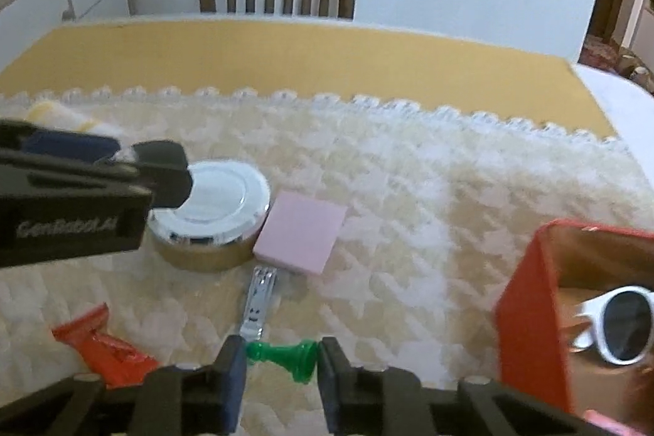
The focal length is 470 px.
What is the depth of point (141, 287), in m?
0.259
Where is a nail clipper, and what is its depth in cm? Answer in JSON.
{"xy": [256, 303], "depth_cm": 24.7}
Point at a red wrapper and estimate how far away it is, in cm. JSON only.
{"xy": [105, 348], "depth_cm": 21.0}
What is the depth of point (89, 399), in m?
0.078
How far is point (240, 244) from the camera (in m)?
0.259
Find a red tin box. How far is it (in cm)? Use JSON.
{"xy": [526, 318], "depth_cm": 19.8}
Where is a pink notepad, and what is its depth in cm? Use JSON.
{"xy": [300, 233], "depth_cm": 26.0}
